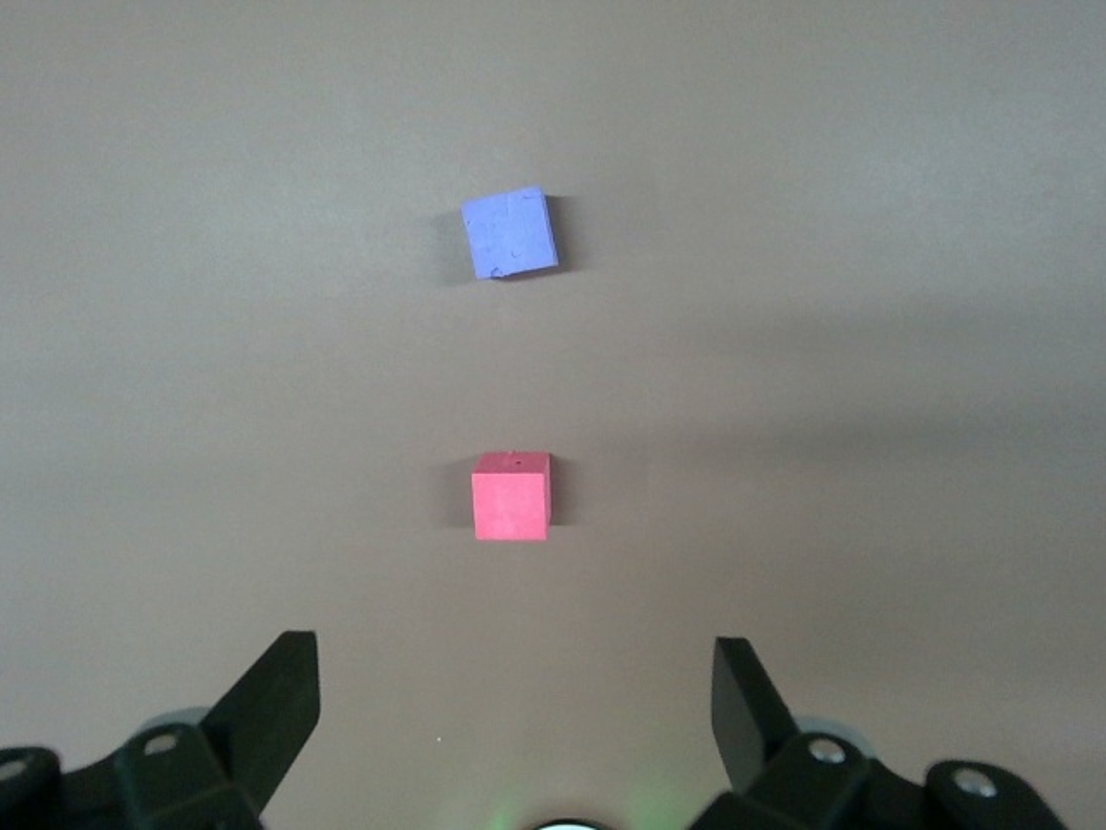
**Taking depth into account, what's the distance between the purple-blue cube at [508, 225] and the red-pink cube at [512, 502]?
Options: 1042 millimeters | 479 millimeters | 221 millimeters**
221 millimeters

**Judging by the image, how wide do you think the red-pink cube at [512, 502] is?
Options: 65 millimeters | 41 millimeters**
65 millimeters

**Hey, how wide's the purple-blue cube at [508, 225]?
Options: 62 millimeters | 127 millimeters**
62 millimeters

**Estimate the distance from the camera to the red-pink cube at [512, 502].
Options: 932 millimeters | 556 millimeters**
556 millimeters

